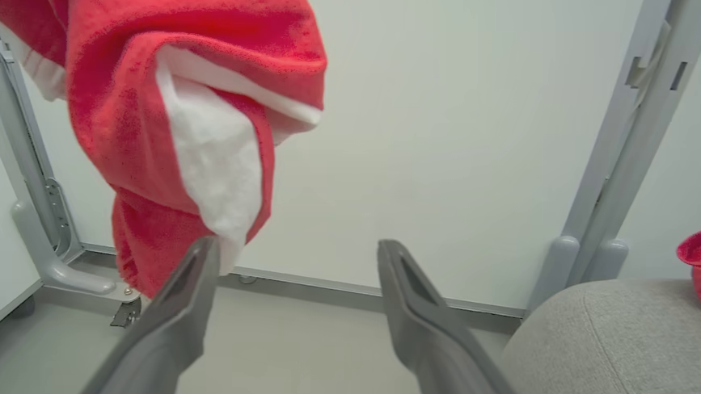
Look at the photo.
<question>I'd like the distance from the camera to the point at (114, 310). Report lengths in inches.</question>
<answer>Close to 29.5 inches.</answer>
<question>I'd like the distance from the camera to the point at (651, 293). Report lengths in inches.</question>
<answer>Close to 15.1 inches.</answer>
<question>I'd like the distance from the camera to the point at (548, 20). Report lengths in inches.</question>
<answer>Close to 22.5 inches.</answer>
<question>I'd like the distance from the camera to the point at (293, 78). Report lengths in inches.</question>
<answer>Close to 5.4 inches.</answer>
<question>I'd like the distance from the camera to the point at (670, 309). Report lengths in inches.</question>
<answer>Close to 14.0 inches.</answer>
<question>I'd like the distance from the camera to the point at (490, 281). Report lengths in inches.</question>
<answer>Close to 29.0 inches.</answer>
